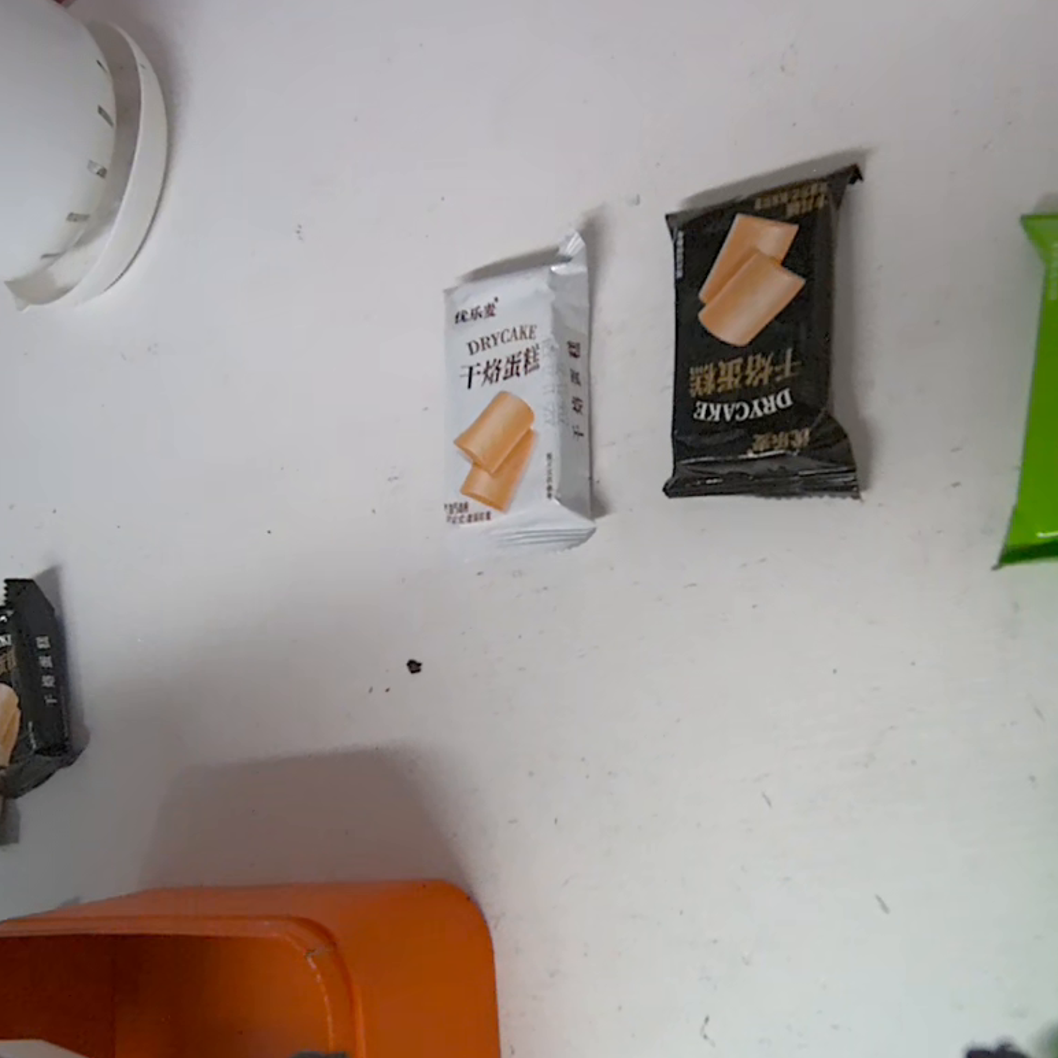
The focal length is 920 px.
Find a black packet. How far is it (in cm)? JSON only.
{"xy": [757, 439], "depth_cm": 23.2}
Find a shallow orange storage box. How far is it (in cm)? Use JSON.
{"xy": [181, 981], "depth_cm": 33.5}
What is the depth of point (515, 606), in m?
0.282
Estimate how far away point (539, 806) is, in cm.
27.1
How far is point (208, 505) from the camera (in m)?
0.357
